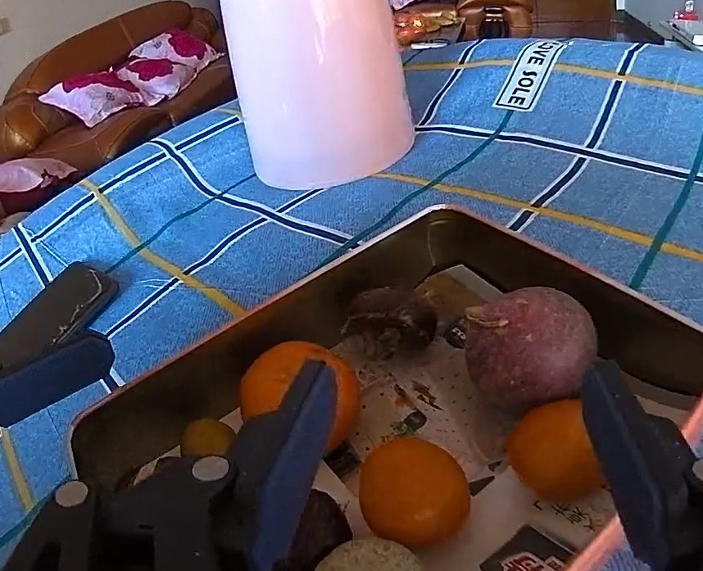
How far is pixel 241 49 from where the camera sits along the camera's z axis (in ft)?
1.080

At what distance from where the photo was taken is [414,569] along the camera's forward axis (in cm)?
12.1

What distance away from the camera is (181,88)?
2.296 metres

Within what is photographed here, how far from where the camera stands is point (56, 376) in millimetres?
151

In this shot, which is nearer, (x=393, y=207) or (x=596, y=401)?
(x=596, y=401)

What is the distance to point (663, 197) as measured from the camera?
10.34 inches

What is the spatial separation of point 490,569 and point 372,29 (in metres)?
0.326

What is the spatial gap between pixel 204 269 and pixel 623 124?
11.97 inches

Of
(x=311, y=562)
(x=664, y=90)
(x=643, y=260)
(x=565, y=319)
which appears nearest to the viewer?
(x=311, y=562)

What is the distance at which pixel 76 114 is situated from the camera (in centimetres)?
190.7

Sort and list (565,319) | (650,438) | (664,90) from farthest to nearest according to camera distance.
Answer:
(664,90) → (565,319) → (650,438)

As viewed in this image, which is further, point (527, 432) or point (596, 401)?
point (527, 432)

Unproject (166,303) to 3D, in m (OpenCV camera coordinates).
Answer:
(-0.112, 0.012, 0.291)

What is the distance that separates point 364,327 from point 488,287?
0.060 metres

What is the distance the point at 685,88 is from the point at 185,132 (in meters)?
0.426

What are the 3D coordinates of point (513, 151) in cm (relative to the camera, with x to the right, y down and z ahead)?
(11.6, -9.7, 34.2)

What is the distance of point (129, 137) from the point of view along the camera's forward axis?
1825mm

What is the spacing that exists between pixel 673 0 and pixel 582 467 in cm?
338.2

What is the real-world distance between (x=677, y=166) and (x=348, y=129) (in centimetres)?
23.0

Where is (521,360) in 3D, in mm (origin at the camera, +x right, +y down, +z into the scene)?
(54, 25, 154)

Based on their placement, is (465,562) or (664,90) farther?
(664,90)

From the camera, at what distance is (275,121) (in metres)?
0.349

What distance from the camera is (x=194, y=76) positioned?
2439 mm
